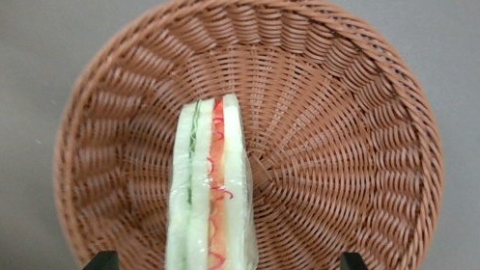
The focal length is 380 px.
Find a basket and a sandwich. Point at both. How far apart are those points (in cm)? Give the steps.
Basket: at (403, 134), depth ≈ 28.8 cm
Sandwich: at (209, 201), depth ≈ 23.9 cm
Gap in the image plane ≈ 14.9 cm
Depth gap = 28.8 − 23.9 = 4.9 cm
Straight-line distance = √(gap in the image plane² + depth gap²) = √(14.9² + 4.9²) = 15.7 cm
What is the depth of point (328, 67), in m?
0.31
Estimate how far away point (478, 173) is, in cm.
33.5
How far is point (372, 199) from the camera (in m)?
0.33
